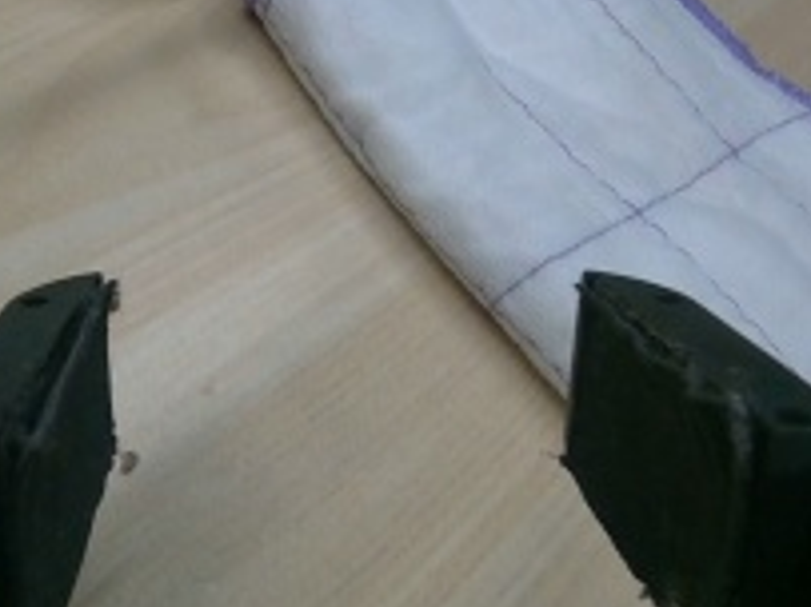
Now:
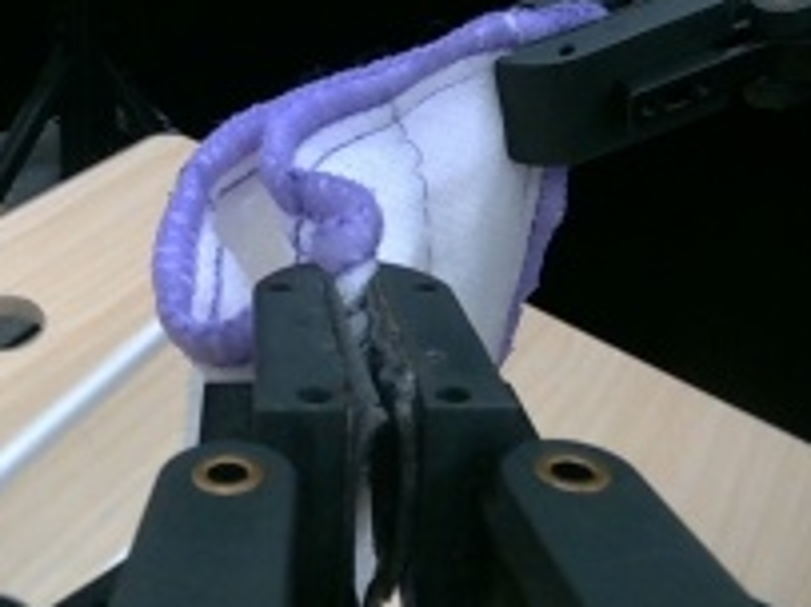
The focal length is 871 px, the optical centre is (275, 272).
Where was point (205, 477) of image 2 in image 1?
on the gripper
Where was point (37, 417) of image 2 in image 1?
out of view
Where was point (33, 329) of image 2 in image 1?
out of view
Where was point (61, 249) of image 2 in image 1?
out of view
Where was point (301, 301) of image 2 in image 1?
on the gripper
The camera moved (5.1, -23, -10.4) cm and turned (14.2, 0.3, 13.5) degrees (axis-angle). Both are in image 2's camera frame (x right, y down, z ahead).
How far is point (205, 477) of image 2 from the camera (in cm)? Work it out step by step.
Match in image 1: it moves with the camera, so can't triangulate
Estimated depth ≈ 6.9 cm
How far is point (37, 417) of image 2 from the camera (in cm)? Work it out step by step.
Match in image 1: out of view, so can't triangulate
Estimated depth ≈ 47.4 cm
